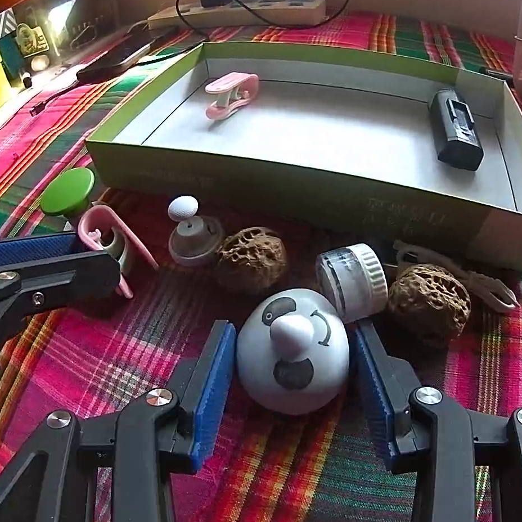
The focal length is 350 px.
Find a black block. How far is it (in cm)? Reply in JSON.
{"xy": [454, 130], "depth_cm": 17.7}
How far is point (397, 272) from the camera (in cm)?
13.8
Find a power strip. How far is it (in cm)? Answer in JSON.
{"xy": [241, 13], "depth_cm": 38.0}
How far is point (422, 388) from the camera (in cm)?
7.8
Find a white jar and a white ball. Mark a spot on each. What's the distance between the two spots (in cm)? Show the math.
White jar: at (351, 279), depth ≈ 11.5 cm
White ball: at (183, 207), depth ≈ 13.1 cm
Gap in the image plane ≈ 6.7 cm
Depth gap = 13.1 − 11.5 = 1.6 cm
Total distance = √(gap in the image plane² + depth gap²) = √(6.7² + 1.6²) = 6.9 cm
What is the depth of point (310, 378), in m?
0.100
